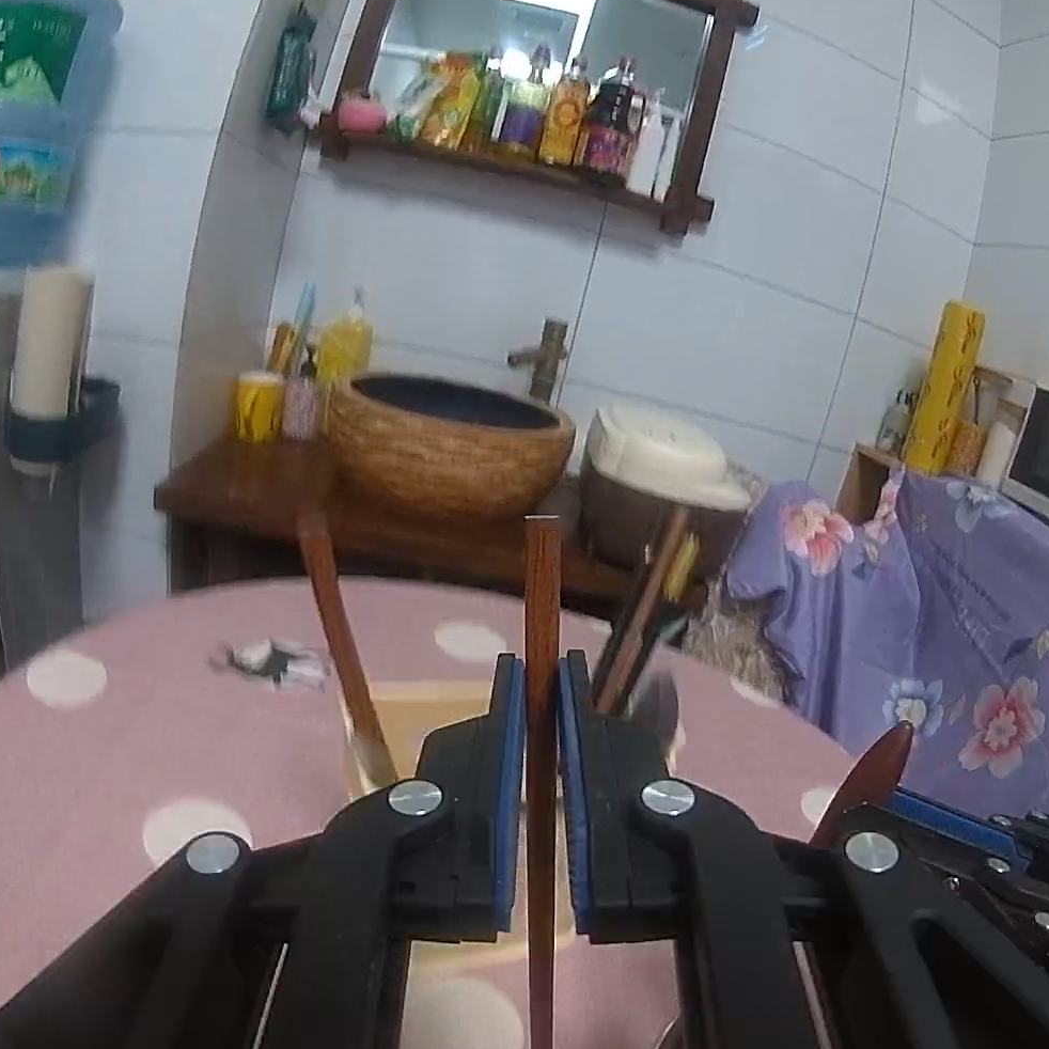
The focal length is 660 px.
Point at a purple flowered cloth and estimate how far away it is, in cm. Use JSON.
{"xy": [1042, 682], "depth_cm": 71.9}
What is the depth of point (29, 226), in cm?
57.4
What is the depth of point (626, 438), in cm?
85.0
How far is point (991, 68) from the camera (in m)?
1.085
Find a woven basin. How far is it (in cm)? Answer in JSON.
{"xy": [436, 445], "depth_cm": 84.3}
